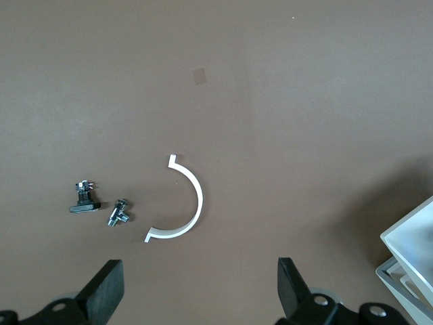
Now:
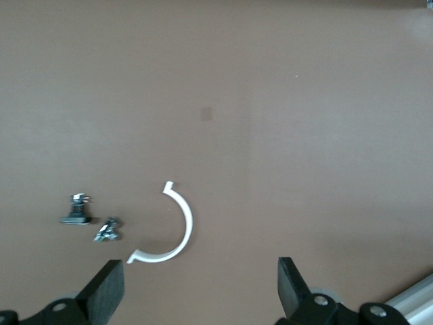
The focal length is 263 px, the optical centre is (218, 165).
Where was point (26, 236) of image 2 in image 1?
[40, 230]
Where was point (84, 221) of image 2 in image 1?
[93, 207]
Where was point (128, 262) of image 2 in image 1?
[145, 241]
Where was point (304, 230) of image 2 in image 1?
[319, 185]
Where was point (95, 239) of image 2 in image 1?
[108, 223]
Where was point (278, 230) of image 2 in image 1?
[292, 188]
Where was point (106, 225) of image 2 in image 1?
[116, 209]
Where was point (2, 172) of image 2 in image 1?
[1, 170]
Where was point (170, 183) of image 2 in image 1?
[173, 156]
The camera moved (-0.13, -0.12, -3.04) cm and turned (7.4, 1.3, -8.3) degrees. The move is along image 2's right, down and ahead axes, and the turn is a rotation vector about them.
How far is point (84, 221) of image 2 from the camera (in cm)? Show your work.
Same point in image 1: (93, 207)
Lens distortion: small
With the camera's turn undone = (93, 207) rotated by (-7.4, -1.3, 8.3) degrees = (75, 223)
Shift in x = 75 - 84 = -9 px, too small to triangulate
Estimated depth ≈ 55.5 cm
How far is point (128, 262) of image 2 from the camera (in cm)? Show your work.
Same point in image 1: (145, 241)
Lens distortion: small
With the camera's turn undone = (145, 241) rotated by (-7.4, -1.3, 8.3) degrees = (122, 267)
Shift in x = 122 - 128 = -6 px, too small to triangulate
Estimated depth ≈ 56.9 cm
